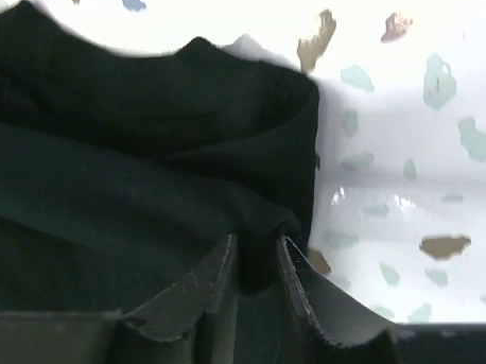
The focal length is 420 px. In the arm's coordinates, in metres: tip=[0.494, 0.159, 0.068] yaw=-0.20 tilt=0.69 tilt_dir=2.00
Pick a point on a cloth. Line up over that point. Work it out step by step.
Cloth: at (102, 165)
Going straight down, the gripper lands at: (266, 234)
Gap right in the picture ≈ -0.078 m
Gap up in the picture ≈ 0.018 m
Picture right, in the arm's axes = (cos(yaw), sin(yaw)) = (cos(-0.20), sin(-0.20)) = (0.980, -0.199)
Picture up, in the arm's axes = (-sin(yaw), cos(yaw)) = (0.199, 0.980)
Move = gap right * picture right + gap up * picture up = -0.078 * (0.980, -0.199) + 0.018 * (0.199, 0.980) = (-0.073, 0.033) m
New position = tip + move = (0.494, 0.159) + (-0.073, 0.033) = (0.421, 0.192) m
Length of the move = sqrt((-0.073)^2 + 0.033^2) = 0.080 m
Already lined up (within 0.02 m)? 0.080 >= 0.02, so no
